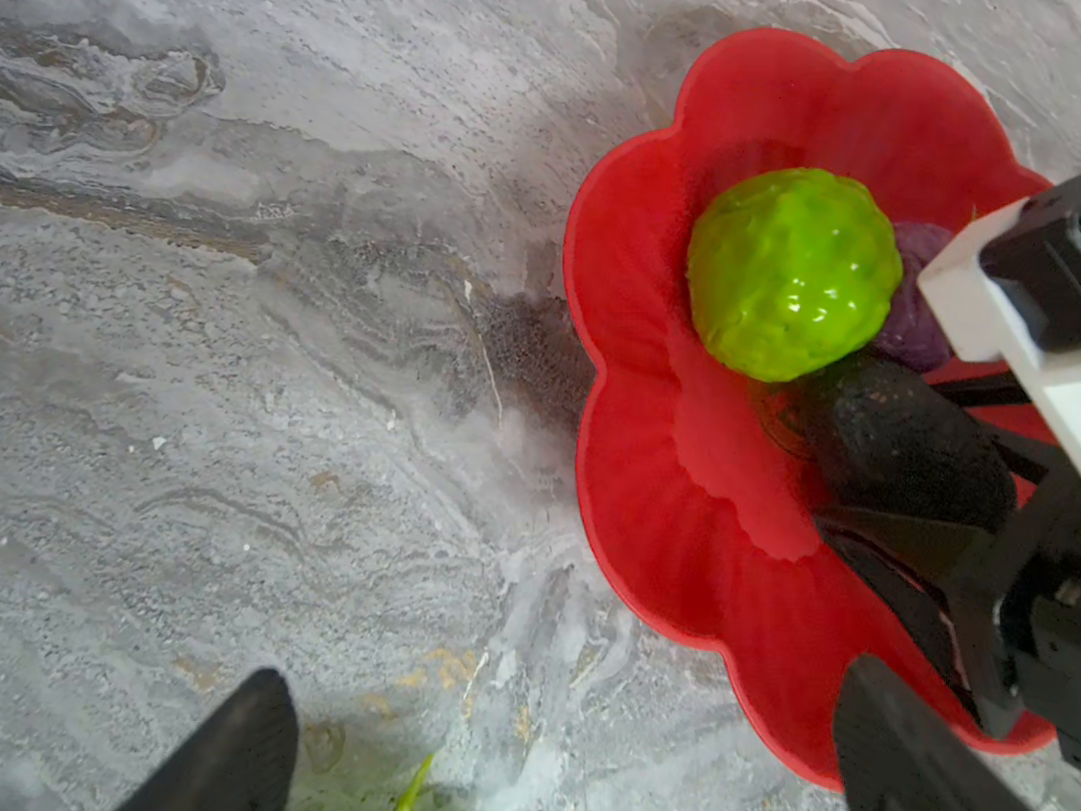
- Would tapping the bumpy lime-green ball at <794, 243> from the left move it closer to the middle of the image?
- no
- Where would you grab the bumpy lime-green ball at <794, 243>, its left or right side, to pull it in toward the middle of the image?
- left
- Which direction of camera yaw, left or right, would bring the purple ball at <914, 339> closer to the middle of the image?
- right
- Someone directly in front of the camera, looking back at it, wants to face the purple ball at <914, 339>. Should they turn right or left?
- left
